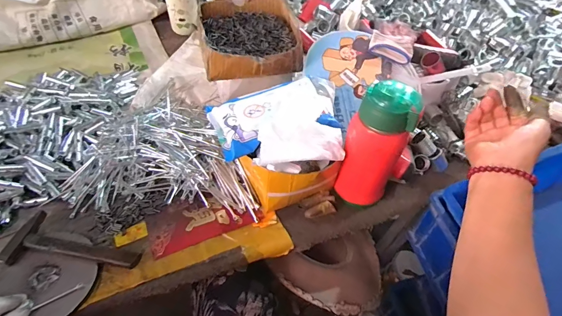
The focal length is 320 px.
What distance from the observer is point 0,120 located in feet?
1.684

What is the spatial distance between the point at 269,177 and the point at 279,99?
116 mm

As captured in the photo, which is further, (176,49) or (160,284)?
(176,49)

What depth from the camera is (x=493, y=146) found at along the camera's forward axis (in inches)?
16.52

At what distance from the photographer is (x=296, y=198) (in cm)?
49.9

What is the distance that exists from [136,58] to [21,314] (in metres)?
0.525

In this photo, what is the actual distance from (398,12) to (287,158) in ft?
1.868

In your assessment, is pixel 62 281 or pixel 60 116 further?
pixel 60 116

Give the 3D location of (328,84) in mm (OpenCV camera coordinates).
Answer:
(79, -123, 542)

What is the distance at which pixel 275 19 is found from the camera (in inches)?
24.11

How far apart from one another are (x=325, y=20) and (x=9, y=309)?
2.474ft

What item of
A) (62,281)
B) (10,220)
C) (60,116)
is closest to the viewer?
(62,281)

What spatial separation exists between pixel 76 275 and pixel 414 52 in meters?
0.634

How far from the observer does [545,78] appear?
2.258ft

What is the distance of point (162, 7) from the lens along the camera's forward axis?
0.787 m

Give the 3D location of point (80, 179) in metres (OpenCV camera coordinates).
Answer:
(-0.316, 0.034, 0.505)

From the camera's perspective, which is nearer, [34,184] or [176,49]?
[34,184]

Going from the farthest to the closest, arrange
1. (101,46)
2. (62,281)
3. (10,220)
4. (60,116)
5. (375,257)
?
1. (375,257)
2. (101,46)
3. (60,116)
4. (10,220)
5. (62,281)

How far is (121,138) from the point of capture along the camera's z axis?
0.541m

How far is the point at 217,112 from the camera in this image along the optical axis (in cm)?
47.4

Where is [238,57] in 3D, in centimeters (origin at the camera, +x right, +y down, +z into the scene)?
(-6.7, -15.8, 50.5)

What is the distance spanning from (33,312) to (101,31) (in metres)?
0.607

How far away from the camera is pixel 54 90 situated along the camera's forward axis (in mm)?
587
